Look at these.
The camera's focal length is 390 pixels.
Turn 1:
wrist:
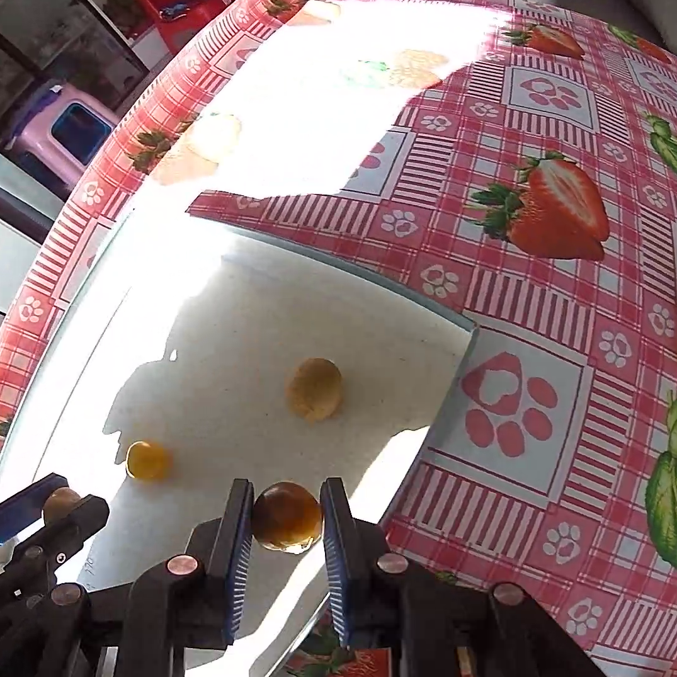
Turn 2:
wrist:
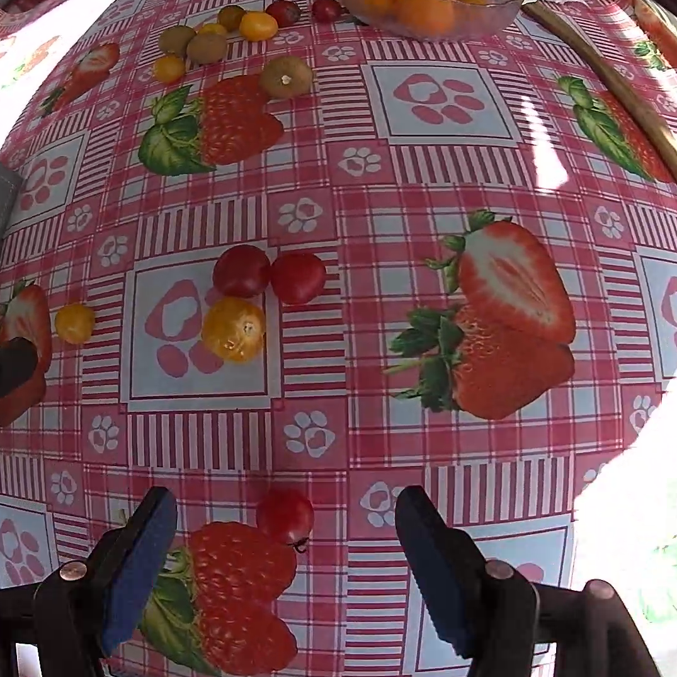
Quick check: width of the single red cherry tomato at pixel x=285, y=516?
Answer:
0.021 metres.
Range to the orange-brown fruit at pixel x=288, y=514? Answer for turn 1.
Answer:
0.116 metres.
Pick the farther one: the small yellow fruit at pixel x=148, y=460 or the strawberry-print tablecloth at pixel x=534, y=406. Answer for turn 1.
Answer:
The small yellow fruit.
